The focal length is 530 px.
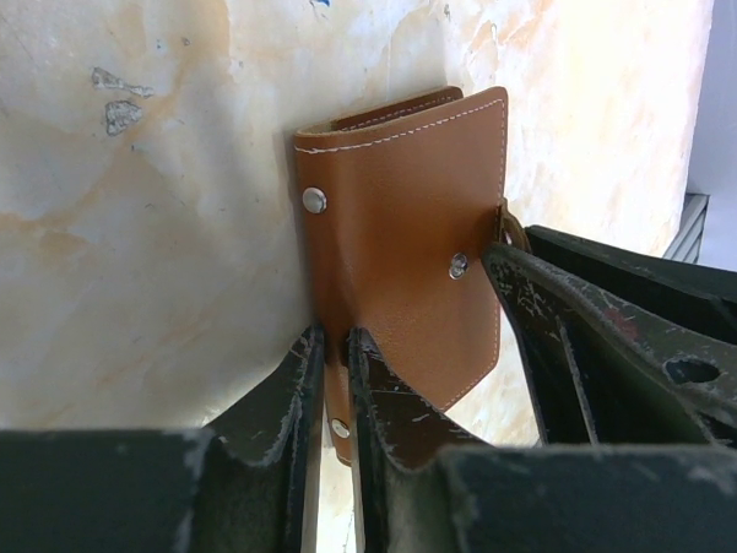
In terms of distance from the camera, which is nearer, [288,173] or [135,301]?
[135,301]

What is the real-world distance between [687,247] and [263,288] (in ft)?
1.764

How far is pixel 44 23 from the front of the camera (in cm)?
8.3

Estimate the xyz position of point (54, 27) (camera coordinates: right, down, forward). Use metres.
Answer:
(-0.053, -0.042, 0.085)

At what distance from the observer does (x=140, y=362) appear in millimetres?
112

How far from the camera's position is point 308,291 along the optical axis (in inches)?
5.79

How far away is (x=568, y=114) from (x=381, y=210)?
15.3 centimetres

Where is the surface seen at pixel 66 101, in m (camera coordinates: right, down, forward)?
(-0.053, -0.031, 0.089)

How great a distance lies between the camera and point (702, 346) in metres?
0.113

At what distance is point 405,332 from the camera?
0.164m

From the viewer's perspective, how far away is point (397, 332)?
6.34 inches

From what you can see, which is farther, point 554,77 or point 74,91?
point 554,77

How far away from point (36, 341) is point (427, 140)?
0.346 ft

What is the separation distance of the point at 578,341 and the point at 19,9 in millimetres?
139

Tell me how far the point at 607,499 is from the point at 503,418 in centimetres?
26.7

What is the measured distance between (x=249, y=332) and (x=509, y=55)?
14.2cm

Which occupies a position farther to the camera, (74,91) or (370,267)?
(370,267)

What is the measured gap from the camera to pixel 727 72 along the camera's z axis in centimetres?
47.9

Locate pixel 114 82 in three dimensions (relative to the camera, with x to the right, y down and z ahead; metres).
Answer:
(-0.047, -0.036, 0.094)

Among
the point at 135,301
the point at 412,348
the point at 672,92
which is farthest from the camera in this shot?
the point at 672,92

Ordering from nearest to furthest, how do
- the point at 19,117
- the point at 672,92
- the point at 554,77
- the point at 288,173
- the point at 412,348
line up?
the point at 19,117, the point at 288,173, the point at 412,348, the point at 554,77, the point at 672,92

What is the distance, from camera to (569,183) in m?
0.274

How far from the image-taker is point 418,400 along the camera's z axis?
0.093 metres
